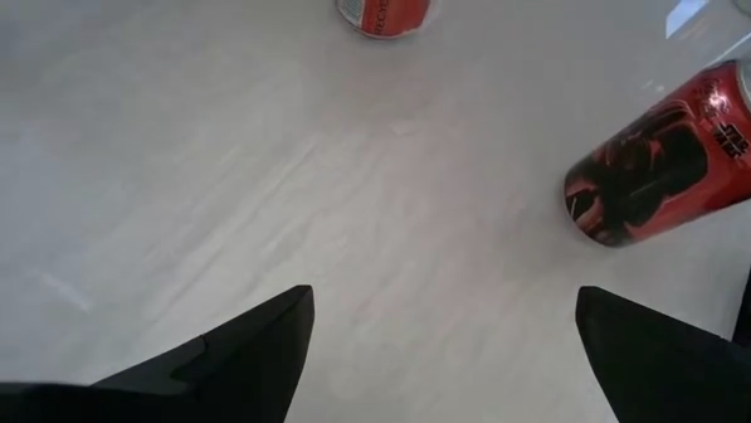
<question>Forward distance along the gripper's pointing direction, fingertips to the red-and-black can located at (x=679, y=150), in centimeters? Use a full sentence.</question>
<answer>The forward distance from the fingertips along the approach axis to the red-and-black can located at (x=679, y=150) is 9.8 cm.</answer>
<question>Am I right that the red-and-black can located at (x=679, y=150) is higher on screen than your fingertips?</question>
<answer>Yes.</answer>
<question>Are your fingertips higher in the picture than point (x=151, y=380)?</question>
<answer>Yes.</answer>
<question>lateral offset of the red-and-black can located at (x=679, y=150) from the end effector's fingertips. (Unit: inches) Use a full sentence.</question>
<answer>The off-center distance of the red-and-black can located at (x=679, y=150) from the gripper centerline is 4.7 in to the right.</answer>
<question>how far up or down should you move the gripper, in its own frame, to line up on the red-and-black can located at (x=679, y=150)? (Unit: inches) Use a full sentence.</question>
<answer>The TCP, moving up or down in the gripper's frame to center on the red-and-black can located at (x=679, y=150), needs to go 1.0 in up.</answer>
